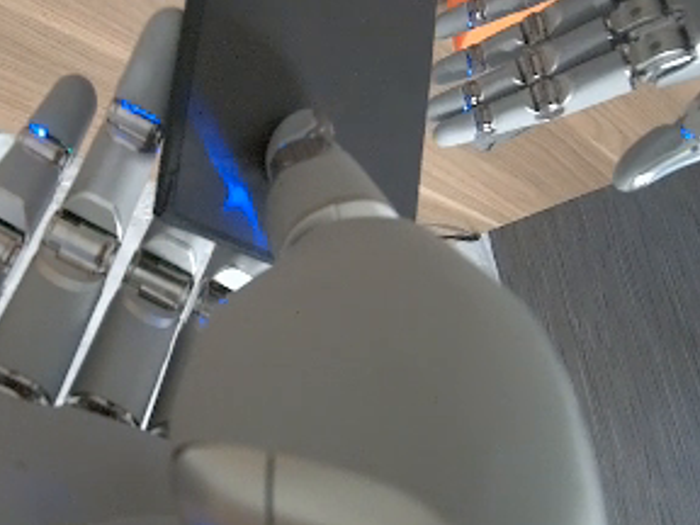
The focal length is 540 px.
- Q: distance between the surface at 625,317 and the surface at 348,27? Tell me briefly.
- About 200.0 cm.
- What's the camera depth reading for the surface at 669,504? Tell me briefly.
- The depth is 182.3 cm.
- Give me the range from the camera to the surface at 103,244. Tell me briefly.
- 10.1 cm.
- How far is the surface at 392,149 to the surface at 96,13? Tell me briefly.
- About 36.0 cm, straight-line.
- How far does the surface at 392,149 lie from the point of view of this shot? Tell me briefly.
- The camera is 18.4 cm from the surface at 392,149.
